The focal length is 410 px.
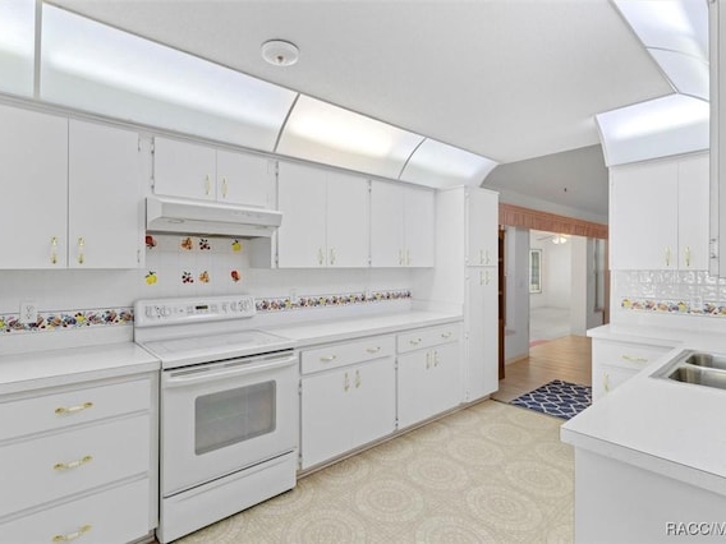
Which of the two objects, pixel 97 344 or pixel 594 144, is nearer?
pixel 97 344

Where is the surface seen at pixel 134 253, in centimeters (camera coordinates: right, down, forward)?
(-136, -11, 237)

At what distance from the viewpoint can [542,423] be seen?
148 inches

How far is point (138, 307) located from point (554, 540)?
273 centimetres

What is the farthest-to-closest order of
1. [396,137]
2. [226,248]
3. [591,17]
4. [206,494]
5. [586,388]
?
1. [586,388]
2. [396,137]
3. [226,248]
4. [206,494]
5. [591,17]

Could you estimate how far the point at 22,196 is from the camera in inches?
79.5

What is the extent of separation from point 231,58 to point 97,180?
102cm

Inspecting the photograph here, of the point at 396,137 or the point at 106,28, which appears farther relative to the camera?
the point at 396,137

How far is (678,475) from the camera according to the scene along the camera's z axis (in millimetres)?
1130

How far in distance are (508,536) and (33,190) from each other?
122 inches

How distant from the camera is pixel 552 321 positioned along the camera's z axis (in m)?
10.9

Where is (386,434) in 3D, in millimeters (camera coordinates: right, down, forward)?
(186, 1320, 3292)

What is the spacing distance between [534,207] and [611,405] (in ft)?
18.2

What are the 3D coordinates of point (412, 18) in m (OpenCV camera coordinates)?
(0.22, -1.16, 1.87)

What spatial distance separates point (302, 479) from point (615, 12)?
3.14 metres

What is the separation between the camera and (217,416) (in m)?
2.35

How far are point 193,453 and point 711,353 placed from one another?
293cm

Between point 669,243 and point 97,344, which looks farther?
point 669,243

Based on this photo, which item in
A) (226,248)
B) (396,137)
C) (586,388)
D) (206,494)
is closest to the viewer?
(206,494)

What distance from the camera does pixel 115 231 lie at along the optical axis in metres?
2.31

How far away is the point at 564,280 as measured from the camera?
1328cm

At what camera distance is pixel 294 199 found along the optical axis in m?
3.12

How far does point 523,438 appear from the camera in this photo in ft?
11.2
